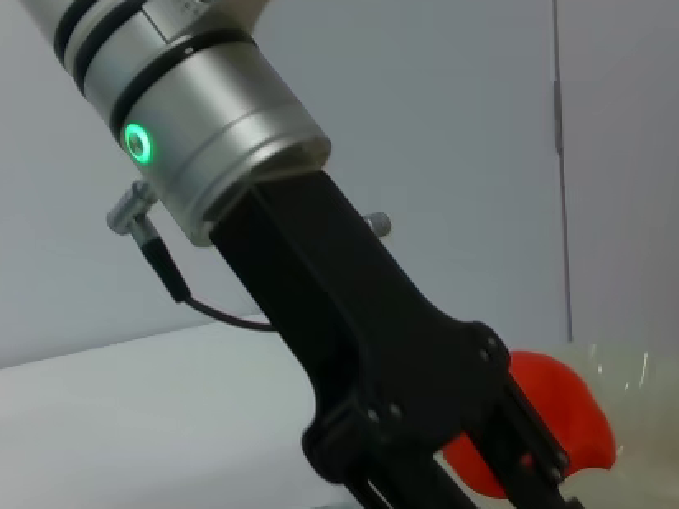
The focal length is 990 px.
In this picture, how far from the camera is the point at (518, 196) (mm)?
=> 697 mm or so.
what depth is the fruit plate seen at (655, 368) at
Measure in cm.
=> It's about 57.8 cm away.
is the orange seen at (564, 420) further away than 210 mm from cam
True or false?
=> true
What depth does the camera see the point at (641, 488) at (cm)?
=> I'd estimate 52.9 cm.
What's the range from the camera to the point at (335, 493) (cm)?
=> Somewhere near 55.0 cm.
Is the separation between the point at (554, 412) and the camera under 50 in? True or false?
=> true
